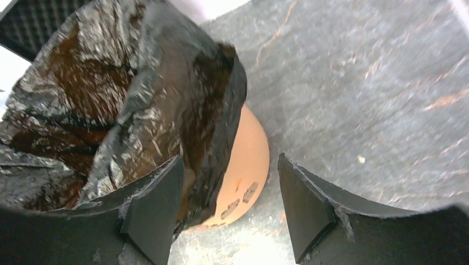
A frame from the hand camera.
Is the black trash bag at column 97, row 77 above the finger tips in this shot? Yes.
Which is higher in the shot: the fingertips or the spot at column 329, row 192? In the shot, the fingertips appear higher than the spot at column 329, row 192.
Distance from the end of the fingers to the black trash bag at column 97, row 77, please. The gap from the gripper tips to the black trash bag is around 24.7 centimetres.
